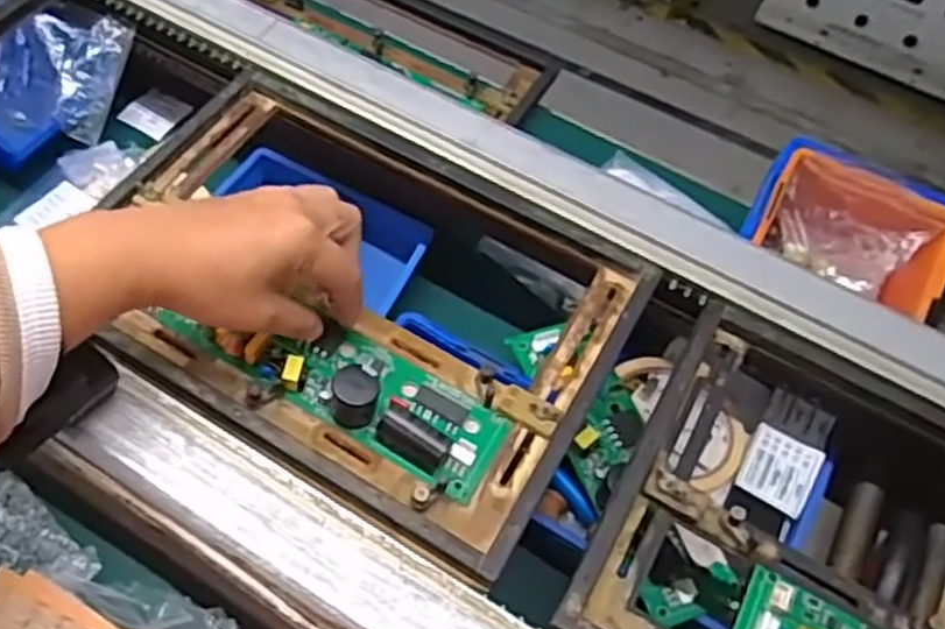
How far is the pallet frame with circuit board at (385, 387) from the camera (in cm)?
48.0
